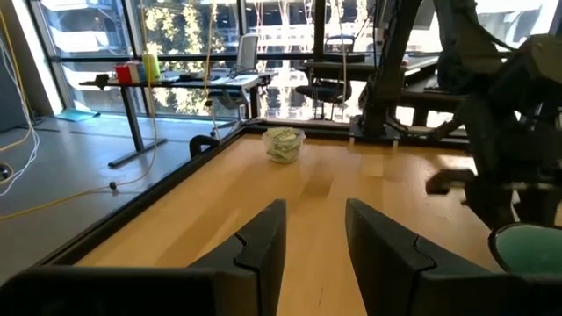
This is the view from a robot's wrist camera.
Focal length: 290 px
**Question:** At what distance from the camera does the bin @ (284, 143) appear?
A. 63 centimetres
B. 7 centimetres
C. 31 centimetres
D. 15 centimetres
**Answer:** A

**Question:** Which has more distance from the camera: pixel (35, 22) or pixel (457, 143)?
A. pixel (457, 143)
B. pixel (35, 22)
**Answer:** B

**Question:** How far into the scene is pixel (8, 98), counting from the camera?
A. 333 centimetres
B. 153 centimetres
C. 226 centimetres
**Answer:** A

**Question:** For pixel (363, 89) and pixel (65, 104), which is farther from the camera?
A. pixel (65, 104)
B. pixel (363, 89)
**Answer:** A

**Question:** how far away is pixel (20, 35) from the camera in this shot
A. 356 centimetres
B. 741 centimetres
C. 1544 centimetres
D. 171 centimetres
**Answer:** A

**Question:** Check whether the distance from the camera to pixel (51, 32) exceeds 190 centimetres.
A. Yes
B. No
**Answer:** A

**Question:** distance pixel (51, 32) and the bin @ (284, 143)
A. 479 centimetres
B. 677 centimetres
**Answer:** A

